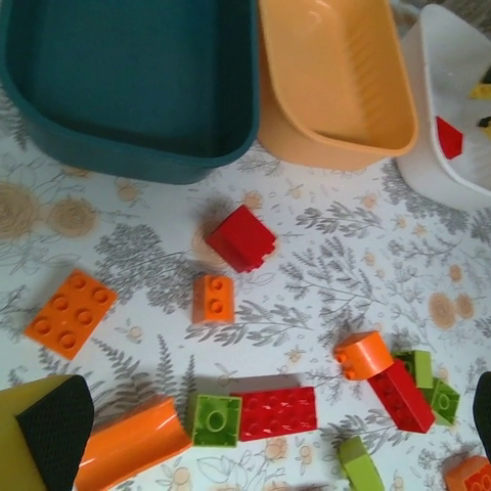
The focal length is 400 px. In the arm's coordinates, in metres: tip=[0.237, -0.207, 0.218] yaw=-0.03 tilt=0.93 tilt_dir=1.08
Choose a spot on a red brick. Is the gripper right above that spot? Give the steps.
Red brick: pixel (274, 411)
Spot straight below the gripper: (123, 392)
Error right in the picture ~ 0.102 m
Error up in the picture ~ -0.014 m
Picture right, in the arm's axes = (cos(yaw), sin(yaw)) = (cos(-0.03), sin(-0.03)) = (1.000, -0.030)
Picture up, in the arm's axes = (-sin(yaw), cos(yaw)) = (0.030, 1.000)
Move = error right * picture right + error up * picture up = 0.102 * (1.000, -0.030) + (-0.014) * (0.030, 1.000) = (0.102, -0.017) m
Goal = tip + move = (0.237, -0.207) + (0.102, -0.017) = (0.339, -0.224) m
Distance to move = sqrt(0.102**2 + (-0.017)**2) = 0.103 m
Lined up (within 0.02 m)? 0.103 >= 0.02, so no
